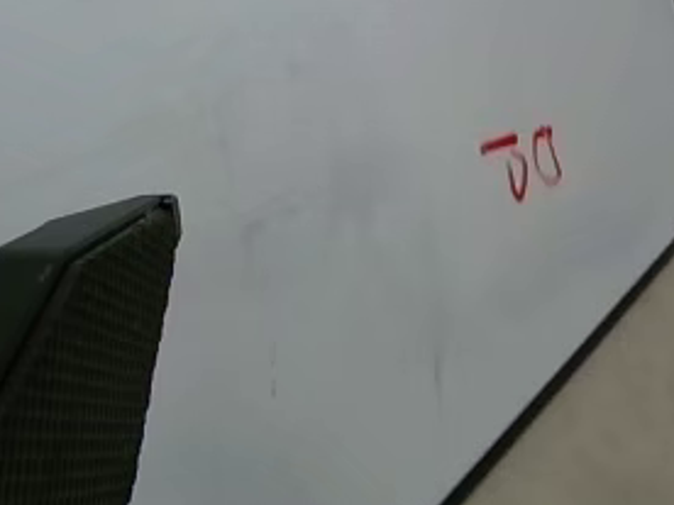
**Question:** the depth at the spot at <103, 40>?
1) 27.2cm
2) 8.0cm
3) 14.8cm
4) 4.3cm
**Answer:** 3)

**Question:** Say the depth of the spot at <233, 179>.
1) 95.0cm
2) 16.4cm
3) 29.5cm
4) 52.9cm
**Answer:** 2)

**Question:** If I'm looking through this camera, how far away is the spot at <50, 237>?
1) 2.5cm
2) 8.3cm
3) 1.4cm
4) 4.5cm
**Answer:** 2)

**Question:** Depth of the spot at <379, 213> from the viewer?
1) 18.9cm
2) 9.4cm
3) 4.7cm
**Answer:** 1)

**Question:** Please tell me the depth of the spot at <47, 359> as seen from the camera.
1) 7.0cm
2) 17.7cm
3) 11.2cm
4) 28.1cm
**Answer:** 1)

